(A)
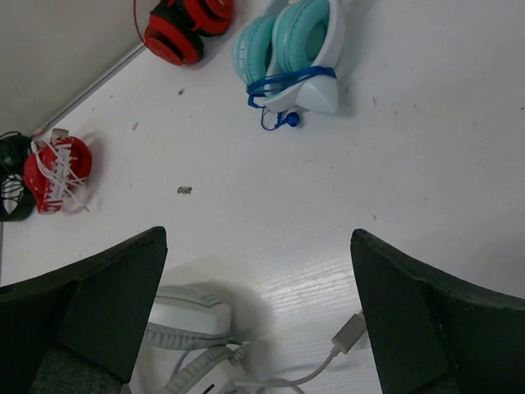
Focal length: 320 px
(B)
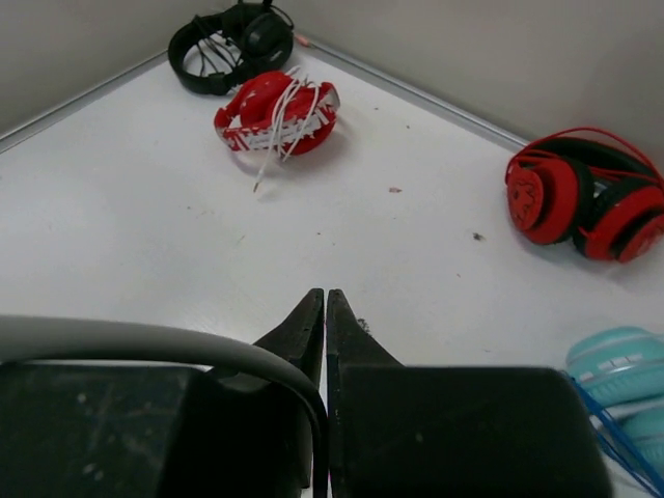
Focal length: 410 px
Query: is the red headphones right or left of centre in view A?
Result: left
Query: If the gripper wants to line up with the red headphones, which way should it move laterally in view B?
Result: right
